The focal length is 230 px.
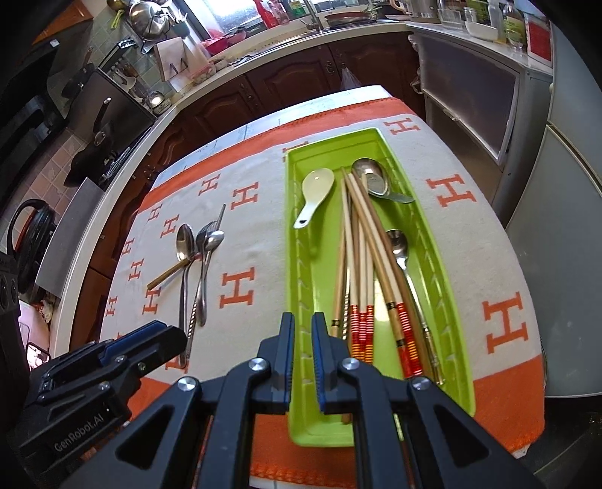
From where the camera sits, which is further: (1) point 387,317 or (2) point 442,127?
(2) point 442,127

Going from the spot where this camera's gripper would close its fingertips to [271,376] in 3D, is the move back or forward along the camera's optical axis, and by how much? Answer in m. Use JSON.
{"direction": "back", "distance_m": 0.053}

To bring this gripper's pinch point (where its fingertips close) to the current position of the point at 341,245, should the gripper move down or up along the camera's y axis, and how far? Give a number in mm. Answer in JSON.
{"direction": "up", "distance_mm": 50}

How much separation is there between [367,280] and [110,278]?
62.8 cm

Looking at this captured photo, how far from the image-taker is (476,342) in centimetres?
13.7

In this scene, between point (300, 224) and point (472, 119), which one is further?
point (472, 119)

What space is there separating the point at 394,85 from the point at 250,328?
1091mm

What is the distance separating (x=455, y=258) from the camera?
0.176 metres

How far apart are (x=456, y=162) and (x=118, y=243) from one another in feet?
2.534

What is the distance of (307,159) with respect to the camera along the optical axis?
268mm

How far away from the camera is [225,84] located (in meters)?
0.726

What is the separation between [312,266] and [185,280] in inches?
7.14

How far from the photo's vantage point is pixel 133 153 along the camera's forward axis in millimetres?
568

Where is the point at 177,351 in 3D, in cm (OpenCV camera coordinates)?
(-7.9, 5.9, 12.3)

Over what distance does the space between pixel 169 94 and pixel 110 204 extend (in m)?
0.798

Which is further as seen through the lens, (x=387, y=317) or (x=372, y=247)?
(x=372, y=247)

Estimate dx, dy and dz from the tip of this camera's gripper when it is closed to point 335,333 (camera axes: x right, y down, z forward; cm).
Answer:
(2.7, 2.4, 5.1)

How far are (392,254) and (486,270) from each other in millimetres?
95

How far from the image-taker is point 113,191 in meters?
0.476

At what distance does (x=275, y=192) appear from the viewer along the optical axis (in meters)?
0.305

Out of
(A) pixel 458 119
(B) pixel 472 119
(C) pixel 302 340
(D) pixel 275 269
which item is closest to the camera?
(C) pixel 302 340

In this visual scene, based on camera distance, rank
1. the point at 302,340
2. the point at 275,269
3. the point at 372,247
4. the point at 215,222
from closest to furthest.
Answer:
the point at 302,340 → the point at 372,247 → the point at 275,269 → the point at 215,222

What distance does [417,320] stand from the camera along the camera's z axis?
0.522ft

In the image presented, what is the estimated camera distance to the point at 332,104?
39.6cm

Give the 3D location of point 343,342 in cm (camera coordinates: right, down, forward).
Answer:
(1.9, 3.7, 9.8)

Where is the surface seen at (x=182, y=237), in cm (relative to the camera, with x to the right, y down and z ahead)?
(-17.5, -3.2, 30.6)

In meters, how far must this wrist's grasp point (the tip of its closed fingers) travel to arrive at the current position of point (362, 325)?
0.067
